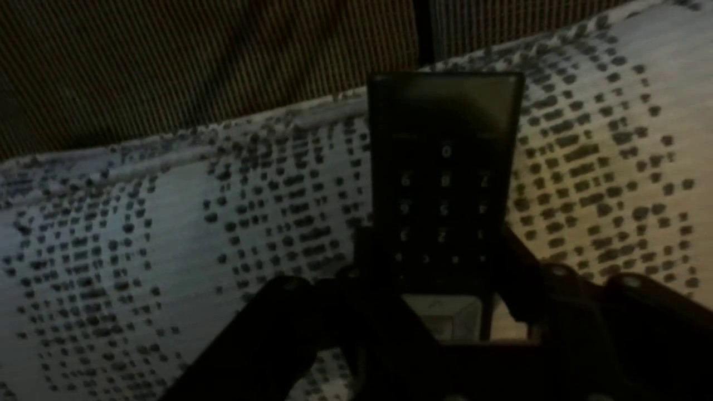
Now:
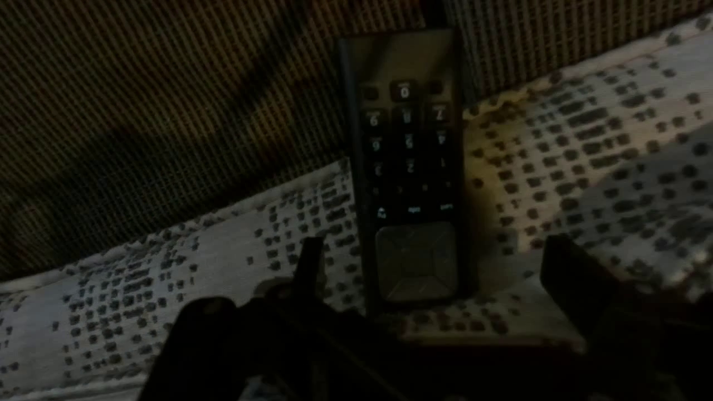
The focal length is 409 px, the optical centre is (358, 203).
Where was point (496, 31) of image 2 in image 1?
[461, 23]
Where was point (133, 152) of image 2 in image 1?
[178, 73]
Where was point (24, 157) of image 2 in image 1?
[90, 63]
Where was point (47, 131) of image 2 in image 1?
[114, 44]
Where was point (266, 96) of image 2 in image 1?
[289, 45]
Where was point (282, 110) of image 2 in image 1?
[298, 59]
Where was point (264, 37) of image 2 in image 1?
out of view
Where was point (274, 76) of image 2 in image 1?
[298, 31]
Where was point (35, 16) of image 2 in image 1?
out of view
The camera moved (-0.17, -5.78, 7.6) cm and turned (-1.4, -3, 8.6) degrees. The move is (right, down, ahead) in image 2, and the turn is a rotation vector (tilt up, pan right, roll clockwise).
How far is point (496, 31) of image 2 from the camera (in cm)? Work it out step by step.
In image 1: (461, 23)
Lens distortion: small
Without the rotation = (461, 23) rotated by (1.4, 3, -8.6) degrees = (456, -7)
Disparity in x = 456 - 496 = -40 px
Pixels from centre = 456 - 358 = 98 px
Depth = (focal length * move right - pixels from centre * move ahead) / disparity = (409 * (-0.17) - 98 * 7.6) / (-40) = (-69.53 - 744.8) / (-40) = -814.33 / (-40) = 20.4 cm
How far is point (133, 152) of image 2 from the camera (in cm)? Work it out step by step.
In image 1: (178, 73)
Lens distortion: small
Without the rotation = (178, 73) rotated by (1.4, 3, -8.6) degrees = (184, 91)
Disparity in y = 91 - 152 = -61 px
Pixels from centre = 91 - 203 = -112 px
Depth = (focal length * move down - pixels from centre * move ahead) / disparity = (409 * (-5.78) - (-112) * 7.6) / (-61) = (-2364.02 - (-851.2)) / (-61) = -1512.82 / (-61) = 24.8 cm
